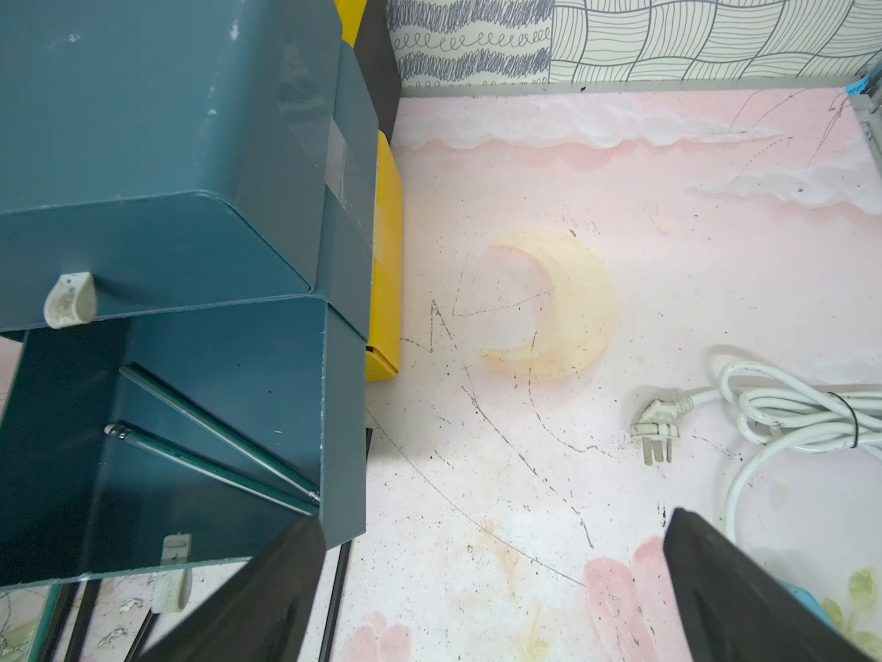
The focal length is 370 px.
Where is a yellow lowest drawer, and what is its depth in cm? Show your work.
Position in the image: (386, 291)
Endpoints: (382, 379), (388, 144)
Size in the image = sqrt((388 - 382)^2 + (379 - 144)^2) = 235 px
True size ≈ 21.0 cm
Depth = focal length * true size / size in the image = 370 * 21.0 / 235 = 33.1 cm
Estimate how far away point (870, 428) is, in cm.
27.0
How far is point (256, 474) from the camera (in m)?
0.238
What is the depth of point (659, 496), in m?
0.286
